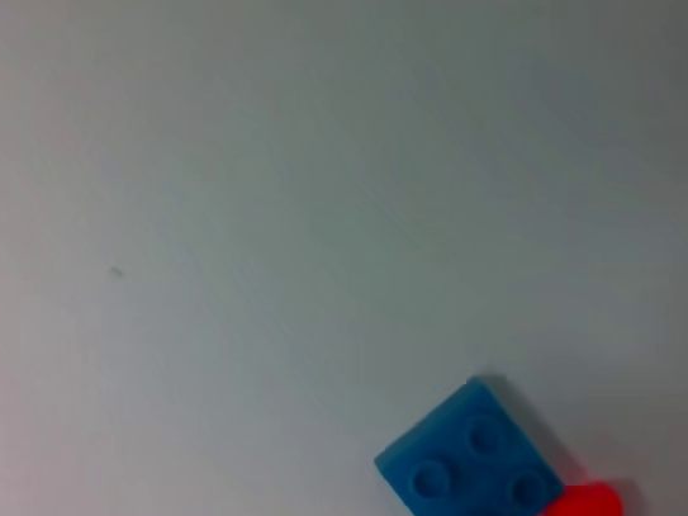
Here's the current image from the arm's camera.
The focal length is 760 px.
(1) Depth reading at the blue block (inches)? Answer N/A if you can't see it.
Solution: 6.7 in
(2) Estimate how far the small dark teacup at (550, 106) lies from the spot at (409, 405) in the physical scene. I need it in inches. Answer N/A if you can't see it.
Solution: N/A
